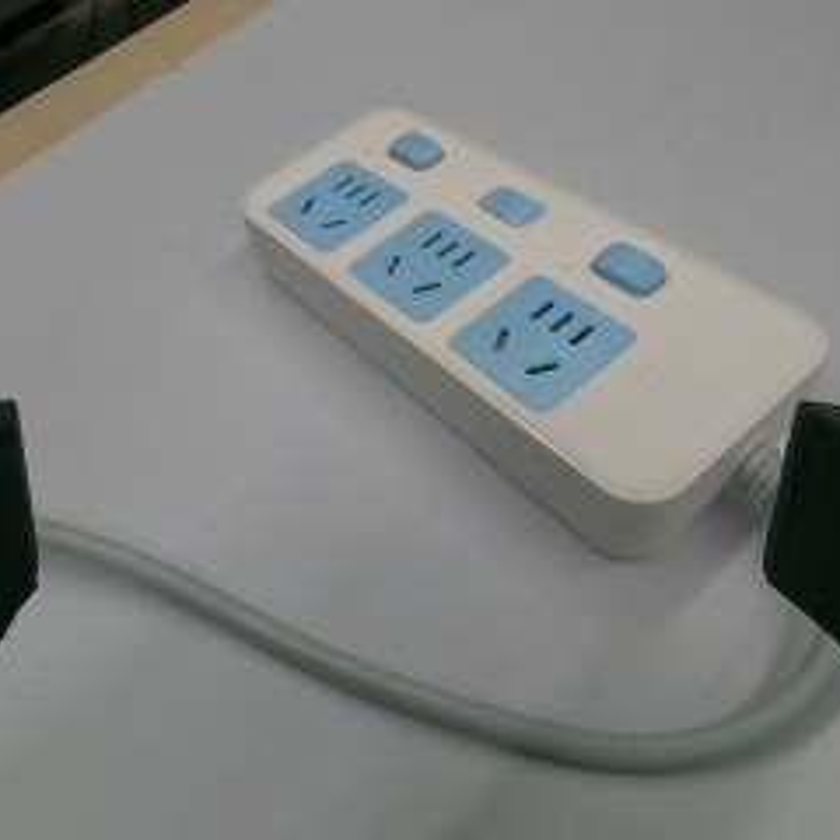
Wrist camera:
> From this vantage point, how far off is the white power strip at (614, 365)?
Approximately 182 mm
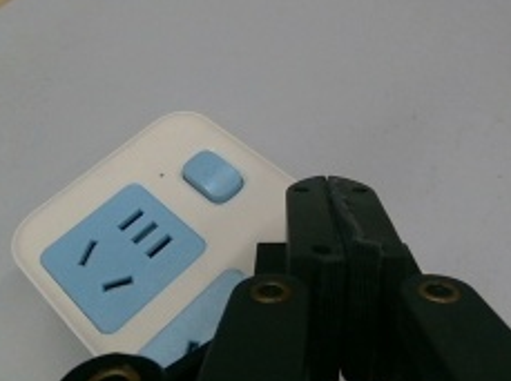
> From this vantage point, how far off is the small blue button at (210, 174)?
Approximately 139 mm
